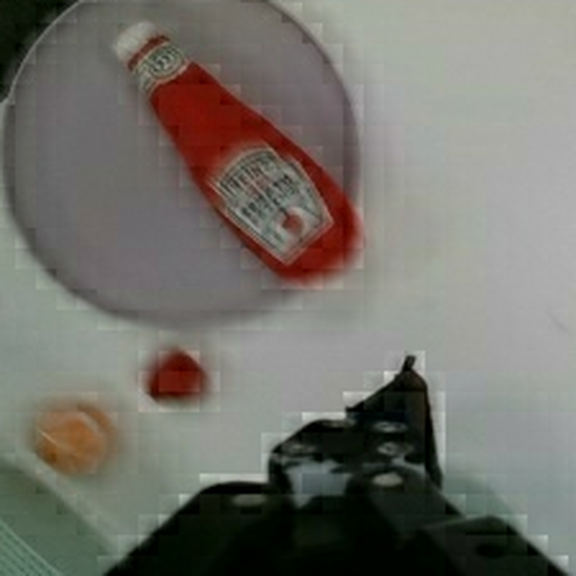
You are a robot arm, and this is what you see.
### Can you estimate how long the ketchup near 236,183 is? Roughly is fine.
I'd say 215 mm.

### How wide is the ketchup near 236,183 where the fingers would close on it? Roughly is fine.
Around 62 mm, I'd say.

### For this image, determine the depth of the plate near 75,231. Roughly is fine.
Estimated at 549 mm.

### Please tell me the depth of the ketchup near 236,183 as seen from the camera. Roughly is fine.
About 525 mm.

